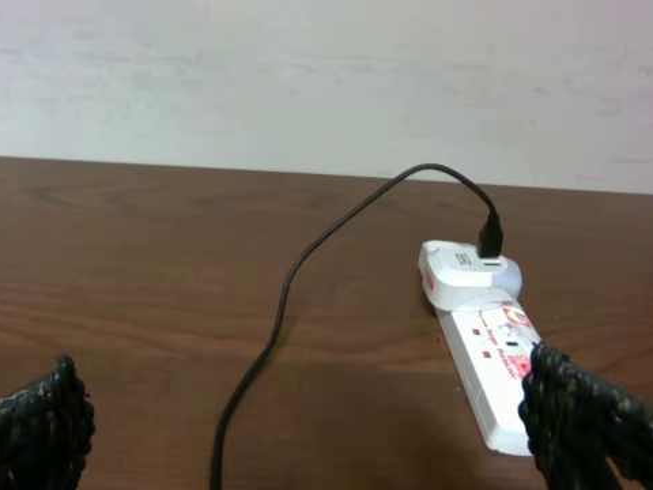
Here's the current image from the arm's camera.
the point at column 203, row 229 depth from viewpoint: 0.47m
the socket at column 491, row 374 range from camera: 0.29m
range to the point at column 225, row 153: 0.59m
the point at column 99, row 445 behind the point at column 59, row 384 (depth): 0.17m
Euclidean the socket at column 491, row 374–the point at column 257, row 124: 0.42m
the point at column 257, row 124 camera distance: 0.57m
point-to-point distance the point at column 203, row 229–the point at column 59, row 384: 0.39m
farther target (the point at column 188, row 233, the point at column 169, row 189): the point at column 169, row 189
